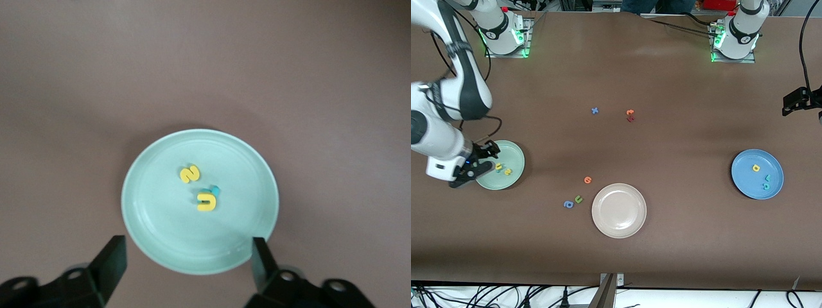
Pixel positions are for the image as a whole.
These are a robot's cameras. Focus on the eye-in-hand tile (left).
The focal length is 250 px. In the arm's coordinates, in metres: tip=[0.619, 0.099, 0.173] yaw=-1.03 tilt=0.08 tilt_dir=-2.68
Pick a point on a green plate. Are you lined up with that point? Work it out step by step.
Green plate: pixel (160, 237)
Going straight down, the gripper lands at: (198, 176)
Offset right in the image ≈ -0.054 m
Offset up in the image ≈ -0.088 m
Image right, in the arm's axes = (cos(yaw), sin(yaw)) = (cos(-1.03), sin(-1.03)) = (0.515, -0.857)
Image up, in the arm's axes = (-sin(yaw), cos(yaw)) = (0.857, 0.515)
Move = offset right · image right + offset up · image up = -0.054 · (0.515, -0.857) + (-0.088) · (0.857, 0.515) = (-0.103, 0.001) m
Target = tip + move = (0.619, 0.099) + (-0.103, 0.001) = (0.516, 0.100) m
Distance to move = √((-0.103)² + 0.001²) = 0.103 m
Lined up (within 0.02 m)? 0.103 ≥ 0.02, so no
